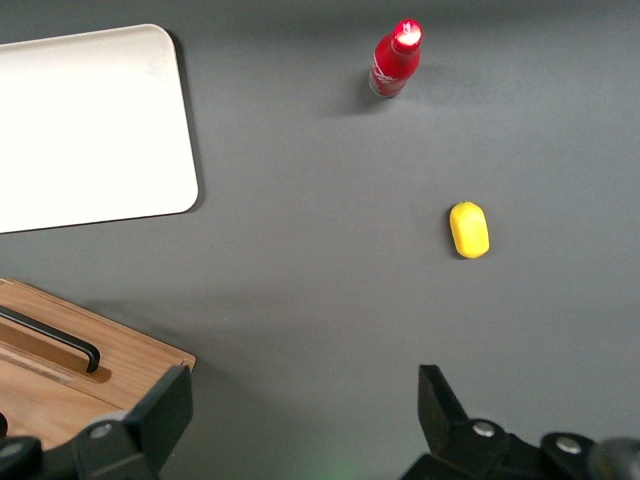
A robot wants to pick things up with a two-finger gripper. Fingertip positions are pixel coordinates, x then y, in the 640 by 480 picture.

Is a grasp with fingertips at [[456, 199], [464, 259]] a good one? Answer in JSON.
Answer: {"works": true}

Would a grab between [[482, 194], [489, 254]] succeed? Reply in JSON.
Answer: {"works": false, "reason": "slips"}

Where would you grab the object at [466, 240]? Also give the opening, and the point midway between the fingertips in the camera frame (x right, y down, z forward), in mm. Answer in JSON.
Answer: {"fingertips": [[443, 234], [488, 223]], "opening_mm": 66, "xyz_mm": [206, -17, 560]}

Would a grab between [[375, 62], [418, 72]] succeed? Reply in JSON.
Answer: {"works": false, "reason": "slips"}

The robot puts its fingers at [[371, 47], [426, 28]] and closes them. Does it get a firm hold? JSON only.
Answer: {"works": true}

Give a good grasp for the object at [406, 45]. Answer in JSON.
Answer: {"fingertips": [[371, 53], [432, 48]]}

